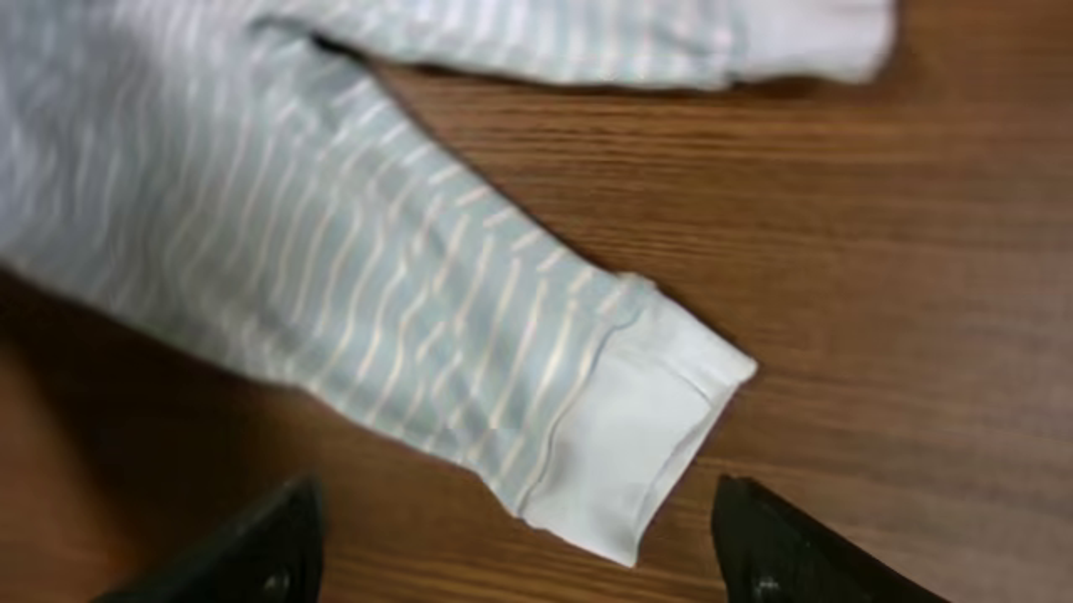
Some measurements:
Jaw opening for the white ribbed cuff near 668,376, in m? 0.036 metres.
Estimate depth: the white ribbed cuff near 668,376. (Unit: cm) 15.3 centimetres.
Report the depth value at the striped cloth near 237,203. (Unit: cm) 18.3 centimetres.
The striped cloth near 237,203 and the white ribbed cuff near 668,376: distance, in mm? 151 millimetres.
